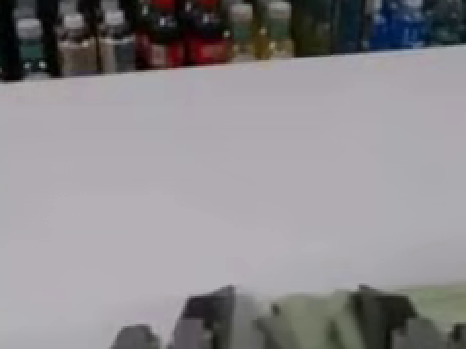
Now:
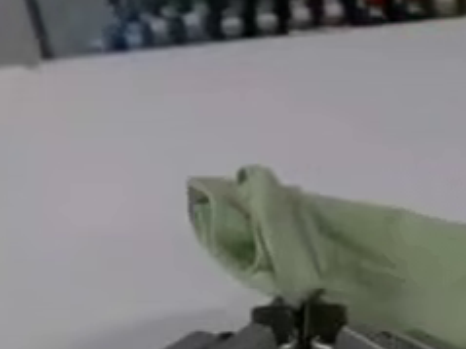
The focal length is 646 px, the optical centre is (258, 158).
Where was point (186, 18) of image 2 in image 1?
out of view
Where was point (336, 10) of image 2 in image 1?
[117, 19]
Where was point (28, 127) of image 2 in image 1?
out of view
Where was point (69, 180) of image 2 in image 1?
out of view
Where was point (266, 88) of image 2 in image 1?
[87, 186]
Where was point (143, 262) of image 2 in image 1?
out of view
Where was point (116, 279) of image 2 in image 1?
out of view
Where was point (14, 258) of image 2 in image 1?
out of view
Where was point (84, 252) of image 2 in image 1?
out of view
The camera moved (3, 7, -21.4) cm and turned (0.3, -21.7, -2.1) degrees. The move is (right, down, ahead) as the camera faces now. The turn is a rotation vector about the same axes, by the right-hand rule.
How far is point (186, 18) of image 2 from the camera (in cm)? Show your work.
In image 1: out of view, so can't triangulate
Depth by eye ≈ 134.5 cm
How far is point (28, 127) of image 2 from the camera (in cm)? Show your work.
In image 1: out of view, so can't triangulate
Depth by eye ≈ 51.7 cm
